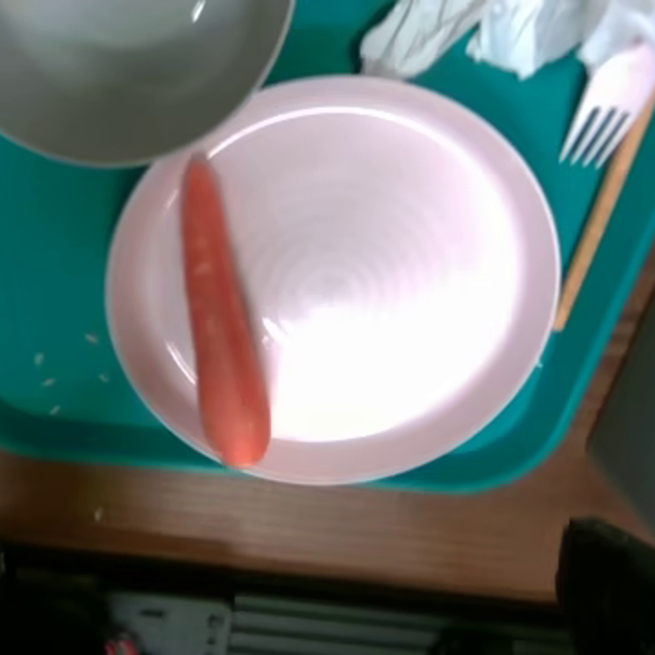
Answer: to be horizontally centred in the photo, the teal tray near [6, 215] moves right.
Along the image's vertical axis, the white bowl near [102, 80] is displaced from the teal tray near [6, 215] in this direction: up.
The gripper is, relative to the white bowl near [102, 80] in this image, on the right.
